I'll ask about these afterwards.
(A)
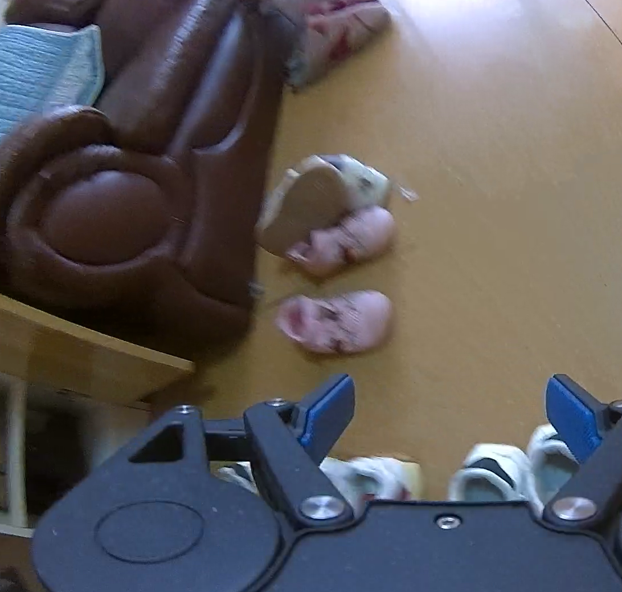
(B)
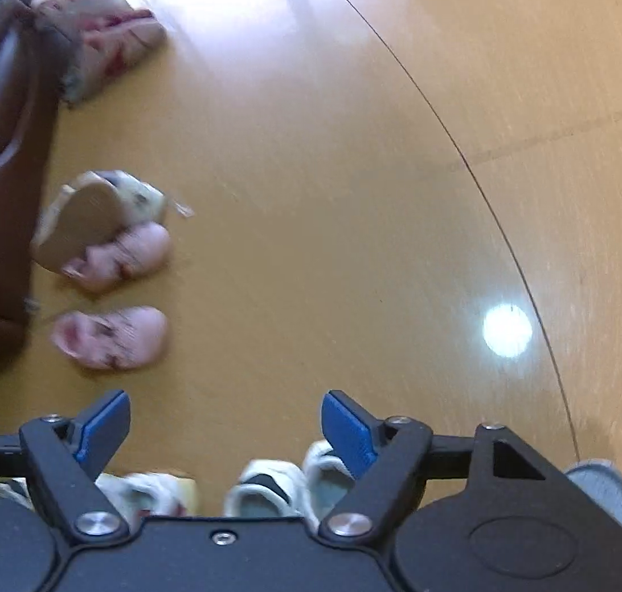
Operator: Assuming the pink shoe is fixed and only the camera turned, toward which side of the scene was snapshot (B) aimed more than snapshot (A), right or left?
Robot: right
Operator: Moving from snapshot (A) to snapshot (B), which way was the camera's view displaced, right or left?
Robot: right
